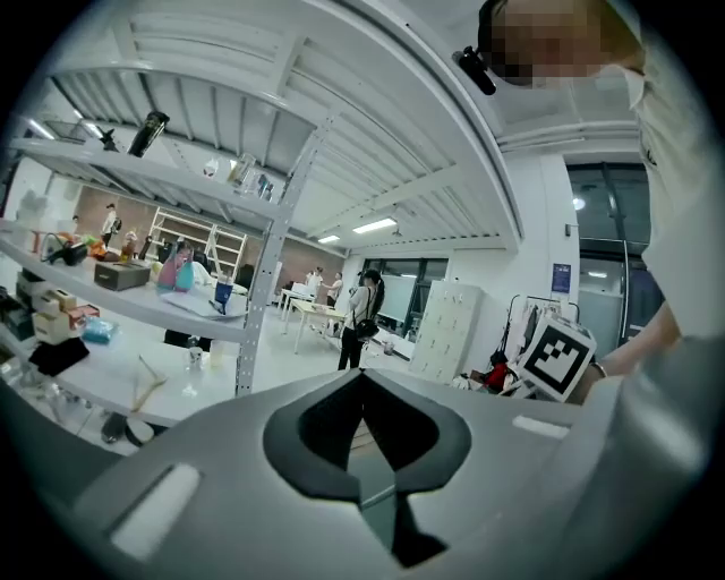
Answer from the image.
the spot at (314, 184) depth value (m):
2.73
the spot at (374, 355) depth value (m):
3.66
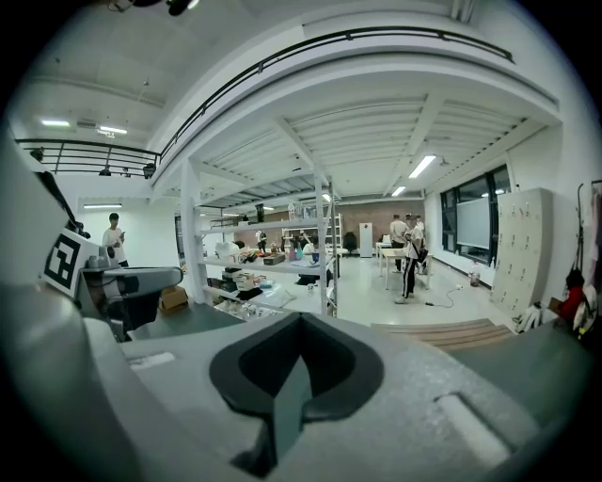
the spot at (299, 167) depth value (m):
3.13
the spot at (361, 148) depth value (m):
2.37
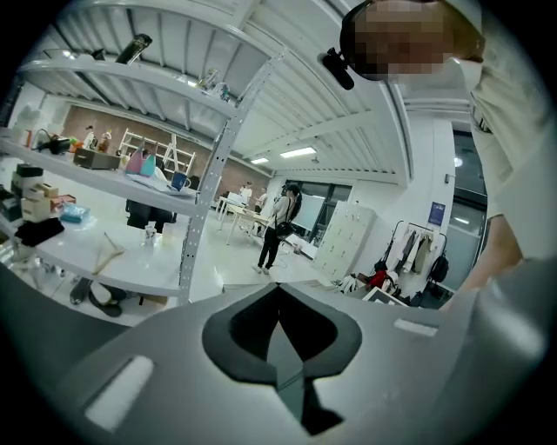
the spot at (367, 163) depth value (m):
2.72
the spot at (306, 173) depth value (m):
4.65
